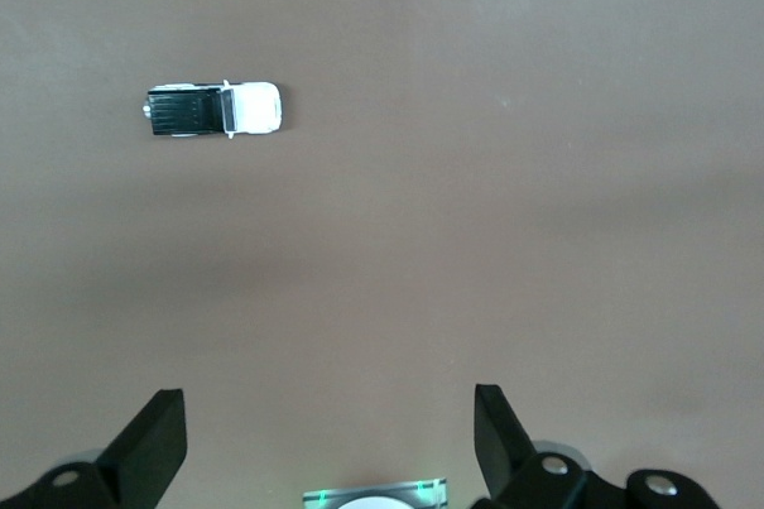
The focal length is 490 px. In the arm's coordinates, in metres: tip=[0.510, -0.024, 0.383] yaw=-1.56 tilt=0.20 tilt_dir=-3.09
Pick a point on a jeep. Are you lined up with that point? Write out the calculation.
Jeep: pixel (215, 109)
Where the gripper would land: (350, 167)
Offset right in the image ≈ -0.130 m
Offset up in the image ≈ 0.069 m
Image right, in the arm's axes = (cos(yaw), sin(yaw)) = (cos(-1.56), sin(-1.56)) = (0.011, -1.000)
Image up, in the arm's axes = (-sin(yaw), cos(yaw)) = (1.000, 0.011)
Move = offset right × image right + offset up × image up = -0.130 × (0.011, -1.000) + 0.069 × (1.000, 0.011) = (0.068, 0.131) m
Goal = tip + move = (0.510, -0.024) + (0.068, 0.131) = (0.578, 0.107) m
Length of the move = √(0.068² + 0.131²) = 0.148 m
Lined up (within 0.02 m)? 0.148 ≥ 0.02, so no
